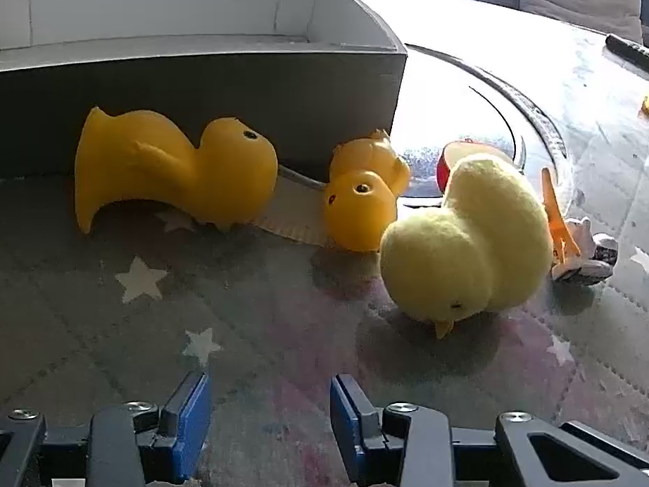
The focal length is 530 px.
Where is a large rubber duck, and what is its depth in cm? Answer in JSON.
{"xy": [174, 175], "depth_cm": 22.0}
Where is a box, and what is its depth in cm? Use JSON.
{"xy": [156, 102], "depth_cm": 24.9}
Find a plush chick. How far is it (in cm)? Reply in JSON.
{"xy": [469, 242], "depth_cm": 19.2}
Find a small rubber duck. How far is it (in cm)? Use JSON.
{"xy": [364, 199], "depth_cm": 22.3}
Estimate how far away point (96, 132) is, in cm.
21.9
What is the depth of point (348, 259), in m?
0.245
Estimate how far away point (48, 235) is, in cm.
24.0
